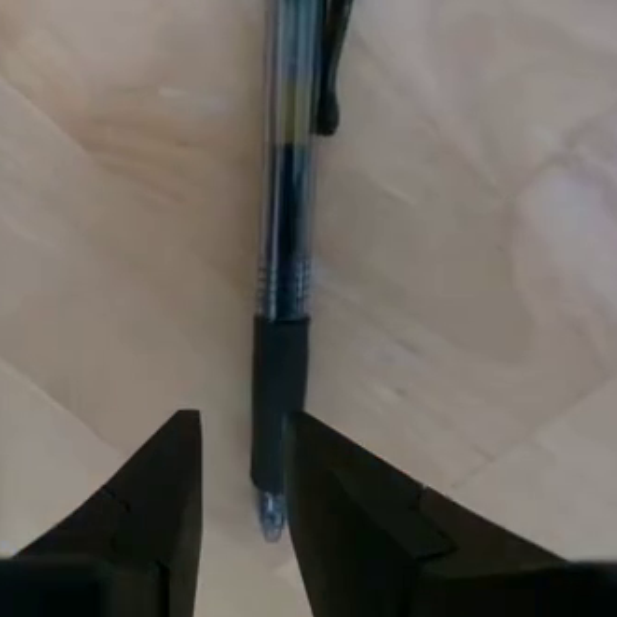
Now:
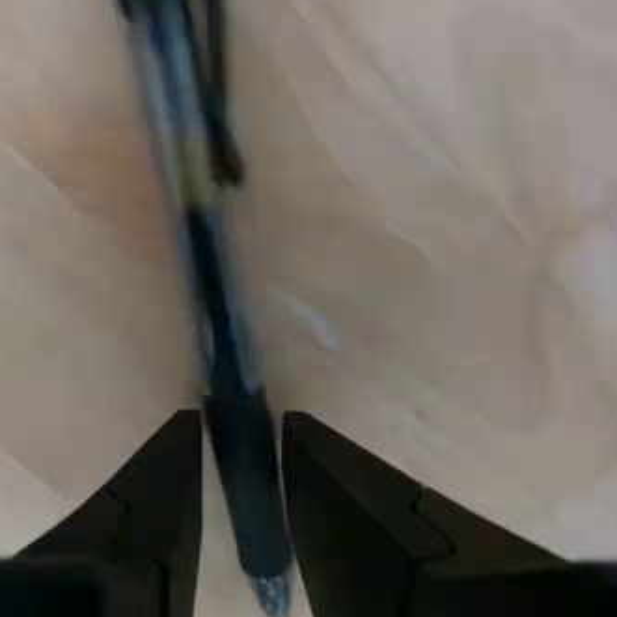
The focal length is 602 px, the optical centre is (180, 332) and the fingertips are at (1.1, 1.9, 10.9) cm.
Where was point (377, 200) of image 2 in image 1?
[361, 153]
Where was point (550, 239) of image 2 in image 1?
[516, 184]
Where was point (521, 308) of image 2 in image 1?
[493, 248]
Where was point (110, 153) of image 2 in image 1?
[130, 119]
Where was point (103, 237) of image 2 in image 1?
[124, 192]
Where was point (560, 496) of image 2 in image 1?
[538, 422]
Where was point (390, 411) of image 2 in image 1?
[384, 343]
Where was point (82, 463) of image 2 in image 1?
[118, 397]
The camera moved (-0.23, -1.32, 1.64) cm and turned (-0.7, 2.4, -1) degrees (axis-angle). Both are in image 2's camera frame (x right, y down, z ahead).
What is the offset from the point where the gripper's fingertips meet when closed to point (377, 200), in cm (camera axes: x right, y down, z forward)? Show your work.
In image 1: (361, 153)
Lens distortion: small
With the camera's turn undone = (361, 153) rotated by (0.7, -2.4, 1) degrees = (338, 150)
Shift in y = 150 − 200 = -50 px
Pixels from centre = 150 − 332 = -182 px
Depth = (focal length × move down − pixels from centre × move ahead) ÷ shift = (602 × (-1.32) − (-182) × 1.64) ÷ (-50) = (-794.64 − (-298.48)) ÷ (-50) = -496.16 ÷ (-50) = 9.9 cm
Right of the camera = (x − centre x) × depth ÷ focal length = (377 − 180) × 9.9 ÷ 602 = 3.2 cm
Down from the camera = (y − centre y) × depth ÷ focal length = (200 − 332) × 9.9 ÷ 602 = -2.2 cm
From the fingertips = (right, down, depth) − fingertips = (3.2, -2.2, 9.9) − (1.1, 1.9, 10.9) = (2.1, -4.1, -1.0) cm
Is that point where the fingertips would close? no
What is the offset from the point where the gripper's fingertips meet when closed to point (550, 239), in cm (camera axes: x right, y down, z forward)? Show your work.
In image 1: (516, 184)
Lens distortion: small
With the camera's turn undone = (516, 184) rotated by (0.7, -2.4, 1) degrees = (487, 185)
Shift in x = 487 − 550 = -63 px
Pixels from centre = 487 − 180 = 307 px
Depth = (focal length × move right − pixels from centre × move ahead) ÷ shift = (602 × (-0.23) − 307 × 1.64) ÷ (-63) = (-138.46 − 503.48) ÷ (-63) = -641.94 ÷ (-63) = 10.2 cm
Right of the camera = (x − centre x) × depth ÷ focal length = (550 − 180) × 10.2 ÷ 602 = 6.3 cm
Down from the camera = (y − centre y) × depth ÷ focal length = (239 − 332) × 10.2 ÷ 602 = -1.6 cm
From the fingertips = (right, down, depth) − fingertips = (6.3, -1.6, 10.2) − (1.1, 1.9, 10.9) = (5.2, -3.5, -0.7) cm
Is that point where the fingertips would close? no
